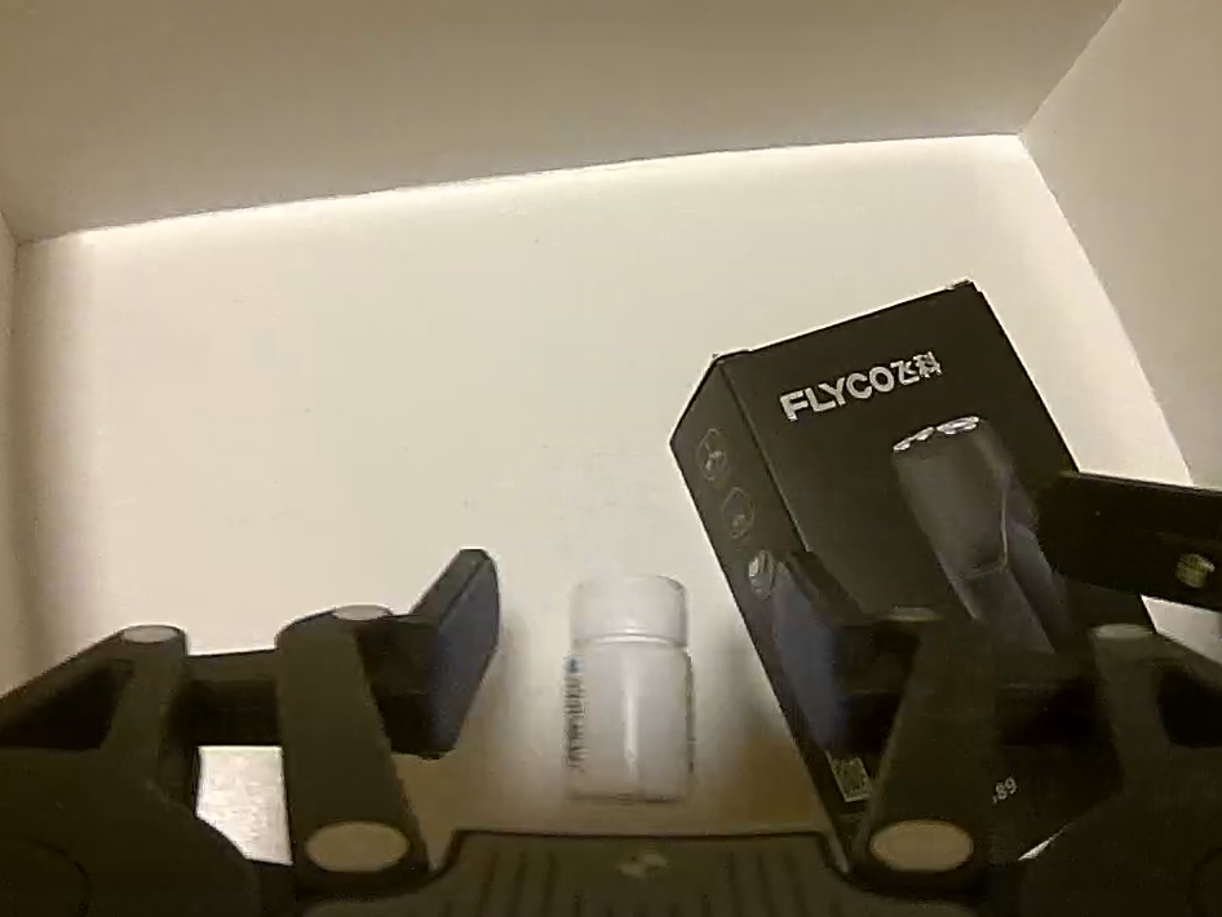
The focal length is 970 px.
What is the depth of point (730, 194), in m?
0.29
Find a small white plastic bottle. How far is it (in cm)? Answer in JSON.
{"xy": [629, 689], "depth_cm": 19.0}
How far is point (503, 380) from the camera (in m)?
0.24
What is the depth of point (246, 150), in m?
0.23
